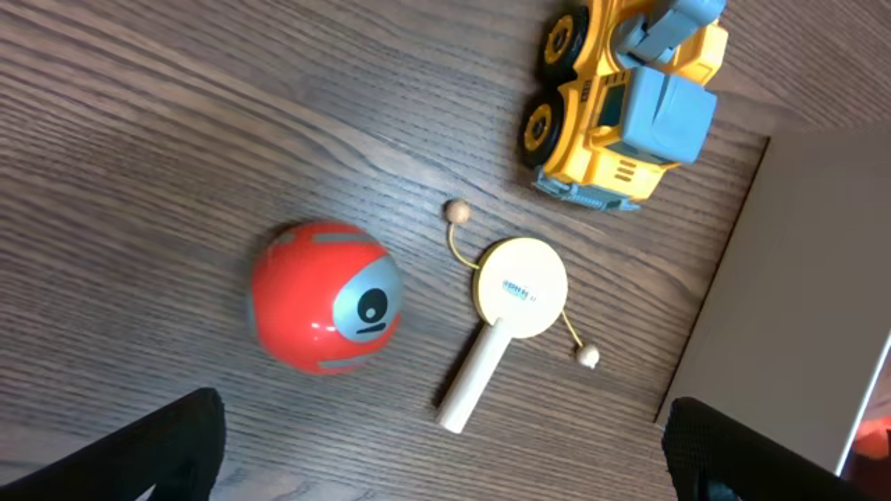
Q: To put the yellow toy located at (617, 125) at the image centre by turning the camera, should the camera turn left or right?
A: right
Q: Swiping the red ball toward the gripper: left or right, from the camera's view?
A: right
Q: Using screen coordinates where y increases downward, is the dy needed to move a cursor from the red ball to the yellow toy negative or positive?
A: negative
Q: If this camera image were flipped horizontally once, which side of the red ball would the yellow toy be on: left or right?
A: left
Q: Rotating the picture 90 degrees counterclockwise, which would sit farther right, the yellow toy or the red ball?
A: the red ball
